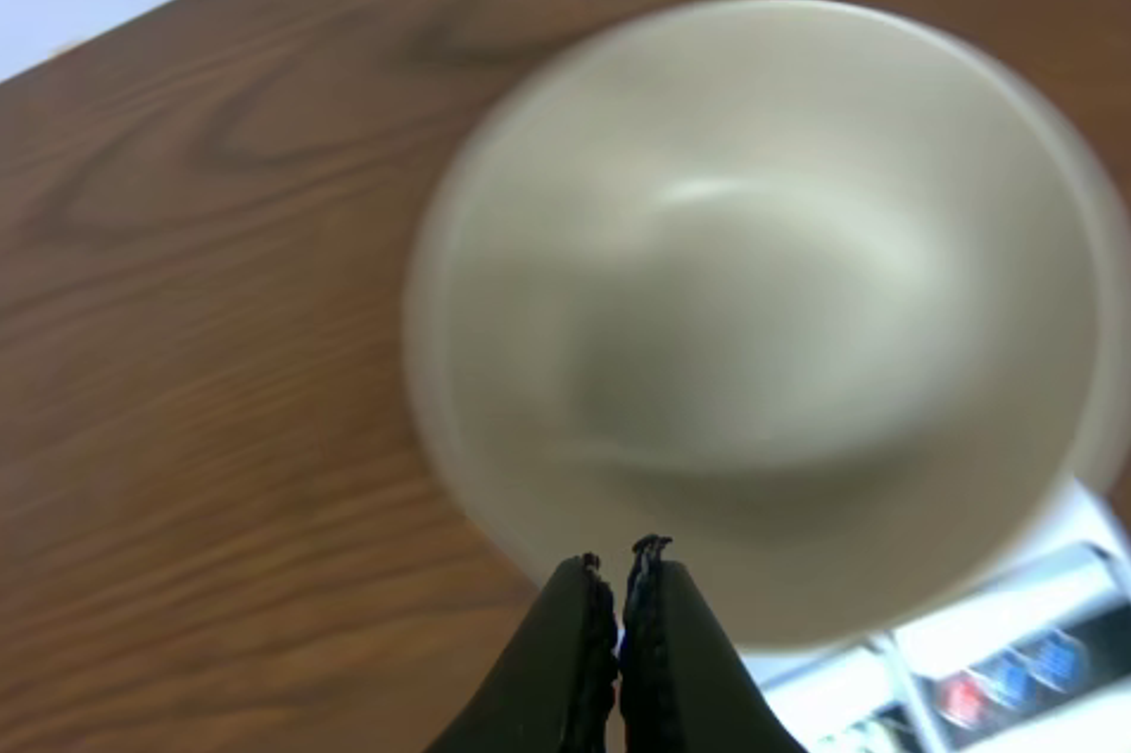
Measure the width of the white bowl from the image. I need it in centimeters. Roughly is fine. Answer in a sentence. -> Width-wise, the white bowl comes in at 17 centimetres.
